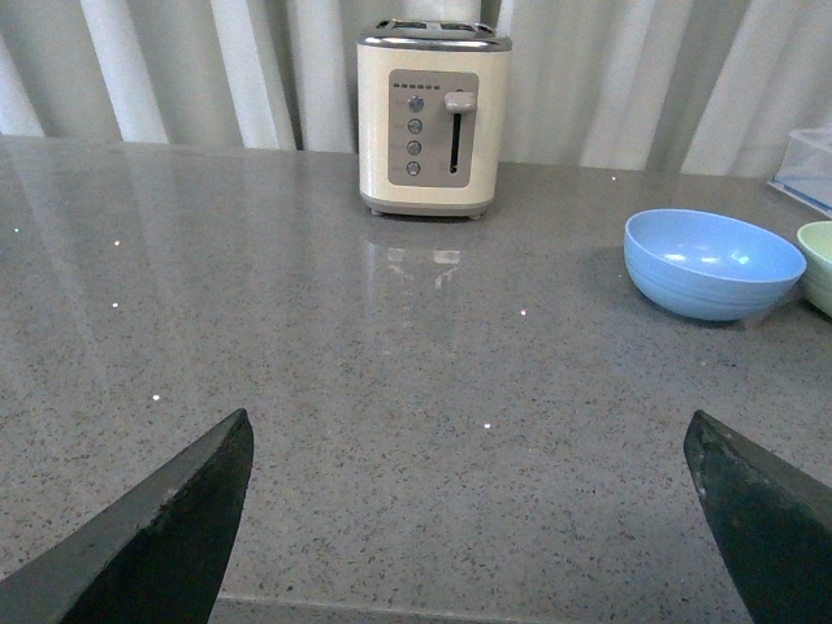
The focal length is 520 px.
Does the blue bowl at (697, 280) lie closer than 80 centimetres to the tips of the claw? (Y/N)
Y
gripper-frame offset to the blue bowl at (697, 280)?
right: 19.4 centimetres / down: 9.1 centimetres / forward: 25.7 centimetres
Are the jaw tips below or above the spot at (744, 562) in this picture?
above
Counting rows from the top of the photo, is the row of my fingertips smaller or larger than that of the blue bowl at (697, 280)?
larger
